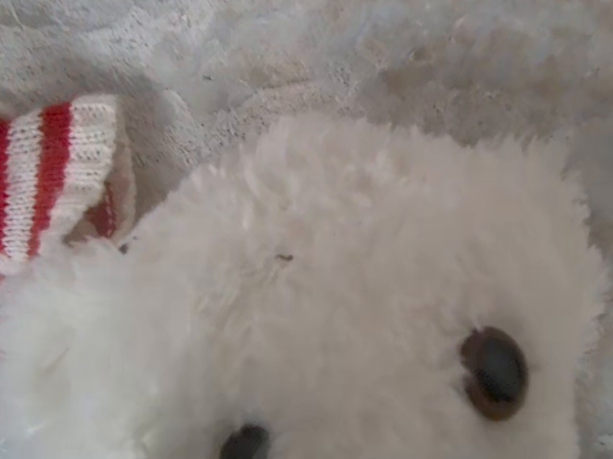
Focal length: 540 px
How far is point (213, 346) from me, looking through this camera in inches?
About 4.0 inches.
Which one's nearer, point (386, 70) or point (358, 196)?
Point (358, 196).
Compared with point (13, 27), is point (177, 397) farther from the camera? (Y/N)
N.
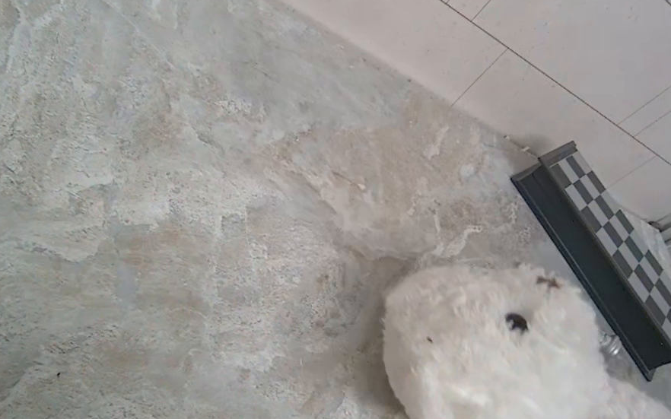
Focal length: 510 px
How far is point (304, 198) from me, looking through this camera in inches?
About 15.0 inches.
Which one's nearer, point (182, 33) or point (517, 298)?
Point (517, 298).
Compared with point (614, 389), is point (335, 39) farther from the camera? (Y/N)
Y.
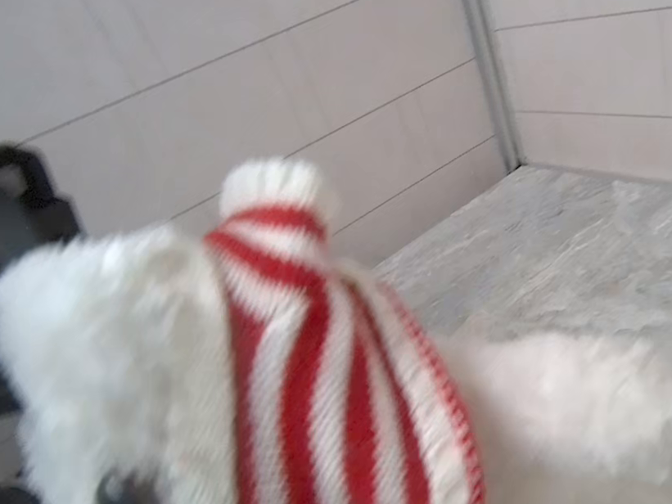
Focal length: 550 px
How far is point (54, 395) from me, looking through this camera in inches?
About 5.3 inches.
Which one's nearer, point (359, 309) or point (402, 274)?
Point (359, 309).
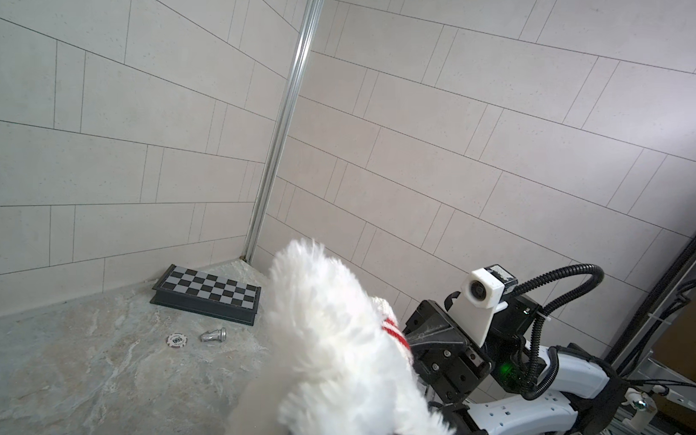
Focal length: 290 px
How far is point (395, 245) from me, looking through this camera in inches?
About 33.4 inches.
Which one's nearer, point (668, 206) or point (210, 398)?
Point (210, 398).
